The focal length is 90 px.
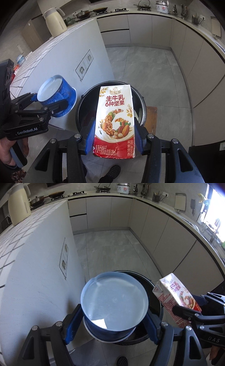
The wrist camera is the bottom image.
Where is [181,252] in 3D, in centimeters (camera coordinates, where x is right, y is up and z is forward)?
(72.0, 23.8, 73.5)

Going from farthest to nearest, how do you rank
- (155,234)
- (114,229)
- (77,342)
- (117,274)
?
1. (114,229)
2. (155,234)
3. (77,342)
4. (117,274)

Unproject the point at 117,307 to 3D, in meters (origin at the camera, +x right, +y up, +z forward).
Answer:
(0.004, -0.031, 0.082)

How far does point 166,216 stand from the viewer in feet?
2.56

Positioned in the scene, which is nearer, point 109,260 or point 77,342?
point 77,342

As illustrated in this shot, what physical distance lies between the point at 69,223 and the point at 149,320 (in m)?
0.60

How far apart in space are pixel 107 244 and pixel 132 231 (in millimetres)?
652

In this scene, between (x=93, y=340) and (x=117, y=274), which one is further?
(x=93, y=340)

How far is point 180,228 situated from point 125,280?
1002 mm

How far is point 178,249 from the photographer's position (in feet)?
2.53

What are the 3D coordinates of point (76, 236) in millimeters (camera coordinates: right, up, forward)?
(-688, 733, 1559)

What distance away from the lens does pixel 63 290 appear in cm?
27.2

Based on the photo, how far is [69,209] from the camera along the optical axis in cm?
113.4

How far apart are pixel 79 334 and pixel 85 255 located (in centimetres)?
113.5

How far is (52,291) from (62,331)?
0.545 feet

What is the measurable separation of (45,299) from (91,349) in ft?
2.63

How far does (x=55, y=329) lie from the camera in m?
0.06

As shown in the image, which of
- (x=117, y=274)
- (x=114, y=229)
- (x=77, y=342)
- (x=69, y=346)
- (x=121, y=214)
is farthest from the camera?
(x=114, y=229)

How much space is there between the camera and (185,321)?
0.327 feet

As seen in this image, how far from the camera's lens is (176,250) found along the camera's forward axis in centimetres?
80.3

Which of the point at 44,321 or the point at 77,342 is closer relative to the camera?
the point at 44,321

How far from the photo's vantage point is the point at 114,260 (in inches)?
49.67

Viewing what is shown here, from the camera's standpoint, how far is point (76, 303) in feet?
1.34
